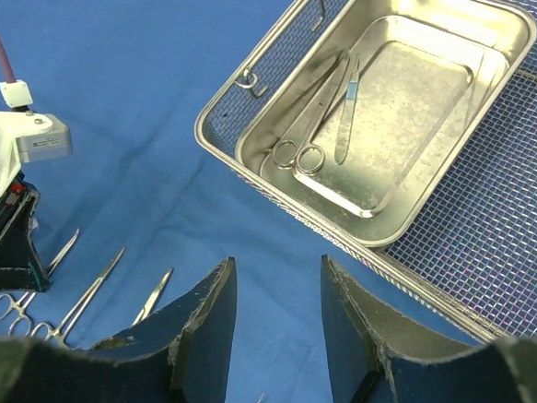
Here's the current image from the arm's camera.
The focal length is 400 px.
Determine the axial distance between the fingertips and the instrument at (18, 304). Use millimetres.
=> Approximately 106 mm.
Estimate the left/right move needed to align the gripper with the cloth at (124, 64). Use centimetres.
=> 19 cm left or so.
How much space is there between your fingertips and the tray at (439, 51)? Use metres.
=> roughly 0.33 m
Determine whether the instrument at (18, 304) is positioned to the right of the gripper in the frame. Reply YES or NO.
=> NO
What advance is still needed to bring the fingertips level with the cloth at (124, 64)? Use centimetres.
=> Estimated 37 cm.
